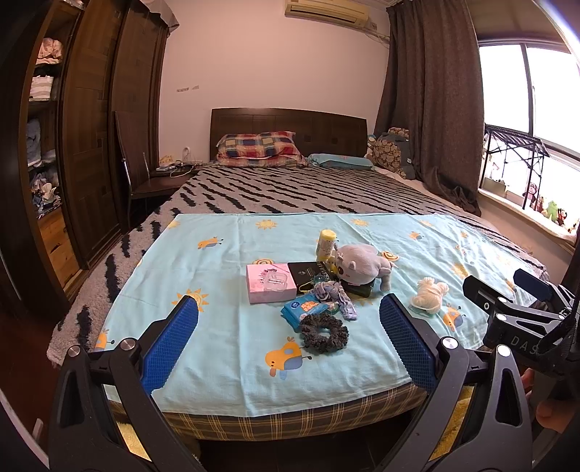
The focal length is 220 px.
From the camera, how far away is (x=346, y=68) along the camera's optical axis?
5.532 feet

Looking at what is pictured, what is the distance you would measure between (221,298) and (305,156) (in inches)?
70.34

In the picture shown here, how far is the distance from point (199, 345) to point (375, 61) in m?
2.564

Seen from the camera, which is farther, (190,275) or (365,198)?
(365,198)

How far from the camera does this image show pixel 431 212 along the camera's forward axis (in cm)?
86.3

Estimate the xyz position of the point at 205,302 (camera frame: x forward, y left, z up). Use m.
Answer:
(0.327, 0.135, -0.108)

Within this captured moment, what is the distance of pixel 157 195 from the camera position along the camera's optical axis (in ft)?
4.142

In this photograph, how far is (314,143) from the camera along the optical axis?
1903 mm

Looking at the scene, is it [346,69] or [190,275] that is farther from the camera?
[346,69]

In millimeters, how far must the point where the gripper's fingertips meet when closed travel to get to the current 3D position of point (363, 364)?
193

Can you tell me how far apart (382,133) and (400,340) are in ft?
6.930

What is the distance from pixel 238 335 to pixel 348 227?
0.446 metres

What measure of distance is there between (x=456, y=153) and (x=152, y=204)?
6.766ft

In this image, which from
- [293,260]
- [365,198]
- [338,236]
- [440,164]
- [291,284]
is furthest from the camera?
[440,164]

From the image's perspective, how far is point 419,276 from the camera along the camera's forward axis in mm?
397

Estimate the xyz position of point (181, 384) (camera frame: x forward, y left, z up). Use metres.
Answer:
(0.198, 0.129, -0.179)

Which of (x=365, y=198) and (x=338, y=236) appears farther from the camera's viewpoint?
(x=365, y=198)

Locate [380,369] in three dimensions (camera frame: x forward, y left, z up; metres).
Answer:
(0.233, -0.116, -0.174)

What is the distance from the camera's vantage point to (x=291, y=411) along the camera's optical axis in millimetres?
204

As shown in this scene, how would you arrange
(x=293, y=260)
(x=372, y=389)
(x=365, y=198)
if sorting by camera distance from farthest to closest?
(x=365, y=198)
(x=293, y=260)
(x=372, y=389)

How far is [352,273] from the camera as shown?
12.82 inches

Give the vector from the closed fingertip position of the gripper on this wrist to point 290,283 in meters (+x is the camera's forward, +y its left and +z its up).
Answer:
(0.222, -0.001, -0.044)

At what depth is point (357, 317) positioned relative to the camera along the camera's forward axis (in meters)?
0.310

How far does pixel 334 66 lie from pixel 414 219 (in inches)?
71.40

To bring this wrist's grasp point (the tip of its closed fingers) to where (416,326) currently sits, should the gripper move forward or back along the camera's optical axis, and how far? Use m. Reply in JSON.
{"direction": "back", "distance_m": 0.053}

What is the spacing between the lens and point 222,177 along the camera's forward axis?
1.236 metres

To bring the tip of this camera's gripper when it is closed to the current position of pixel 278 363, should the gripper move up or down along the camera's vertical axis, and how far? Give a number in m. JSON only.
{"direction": "down", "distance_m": 0.122}
